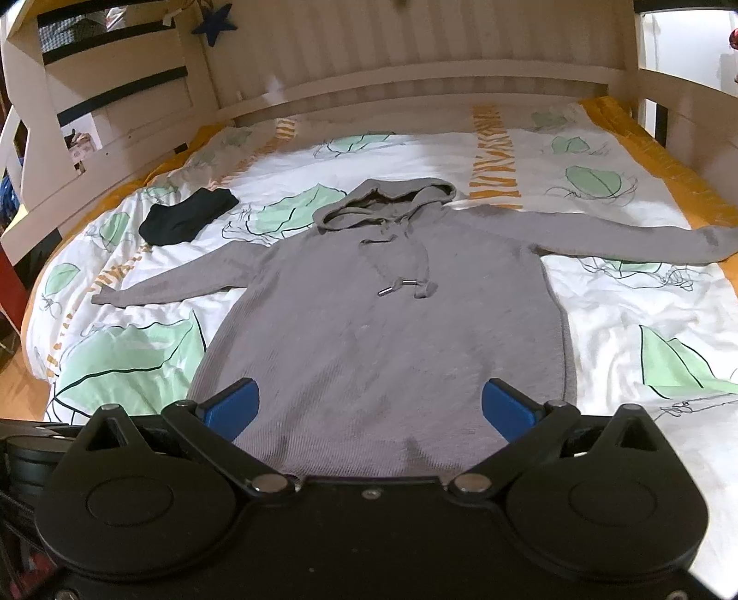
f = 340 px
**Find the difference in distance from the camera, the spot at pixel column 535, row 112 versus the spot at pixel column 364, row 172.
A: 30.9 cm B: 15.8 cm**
B

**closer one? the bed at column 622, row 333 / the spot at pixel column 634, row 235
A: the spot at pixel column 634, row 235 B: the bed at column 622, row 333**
B

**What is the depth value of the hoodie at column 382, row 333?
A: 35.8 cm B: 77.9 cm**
A

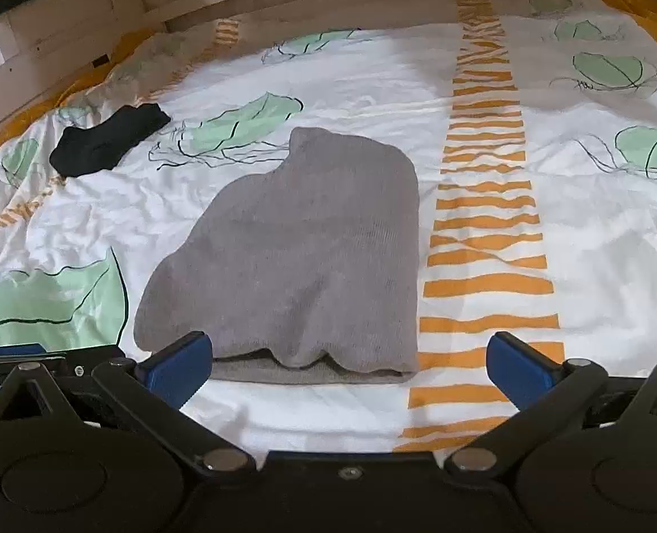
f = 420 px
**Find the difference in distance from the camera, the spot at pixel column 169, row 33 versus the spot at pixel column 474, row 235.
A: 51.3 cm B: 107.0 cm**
B

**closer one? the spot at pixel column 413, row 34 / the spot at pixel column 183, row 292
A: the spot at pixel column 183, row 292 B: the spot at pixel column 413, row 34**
A

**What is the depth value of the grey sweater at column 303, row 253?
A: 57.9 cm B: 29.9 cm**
B

